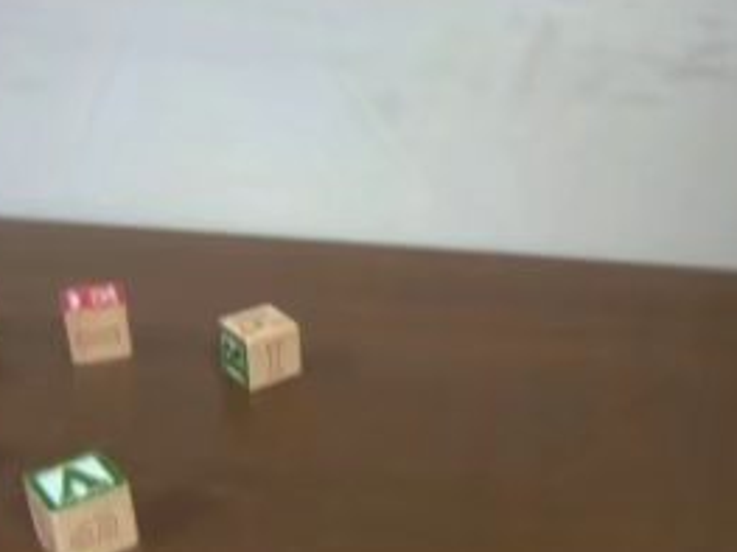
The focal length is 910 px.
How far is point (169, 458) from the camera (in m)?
0.412
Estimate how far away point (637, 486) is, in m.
0.415
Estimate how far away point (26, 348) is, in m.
0.489
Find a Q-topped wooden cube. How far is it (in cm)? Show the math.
Pixel: (262, 351)
Endpoints: (256, 306), (262, 387)
Size in pixels = sqrt((262 - 256)**2 + (387 - 306)**2) = 81 px
Actual size ~ 4.2 cm
Depth = focal length * actual size / size in pixels = 910 * 4.2 / 81 = 47.2 cm
